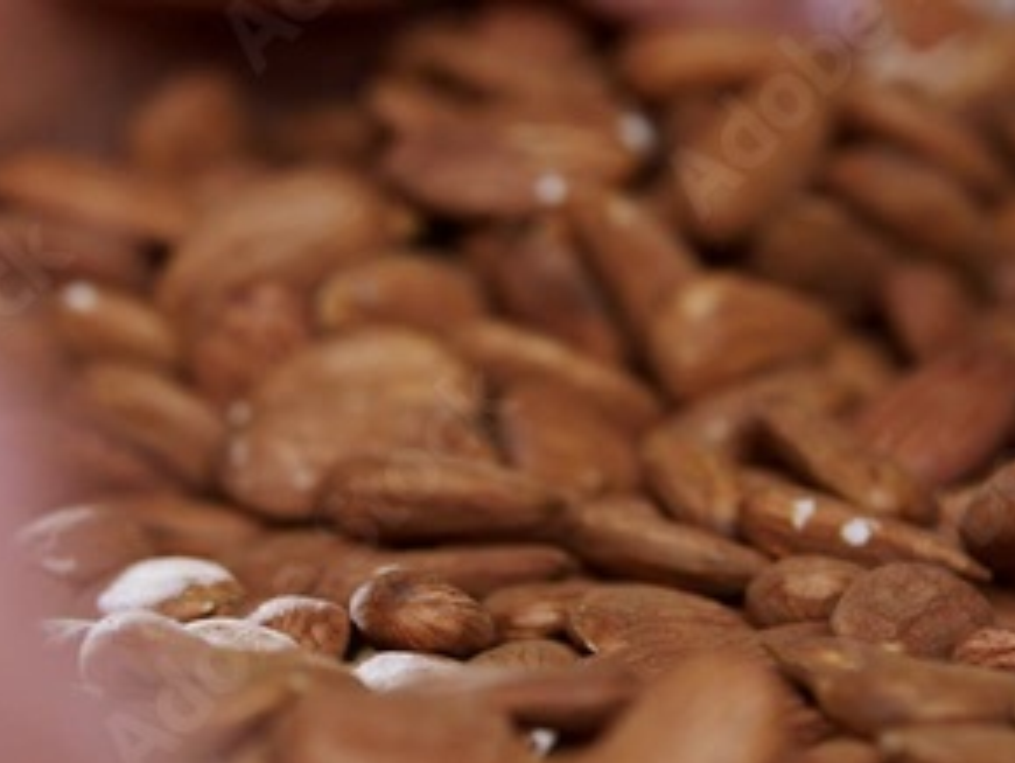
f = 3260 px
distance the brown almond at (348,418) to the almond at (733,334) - 43 mm
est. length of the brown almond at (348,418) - 25 mm
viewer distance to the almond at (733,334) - 322 mm
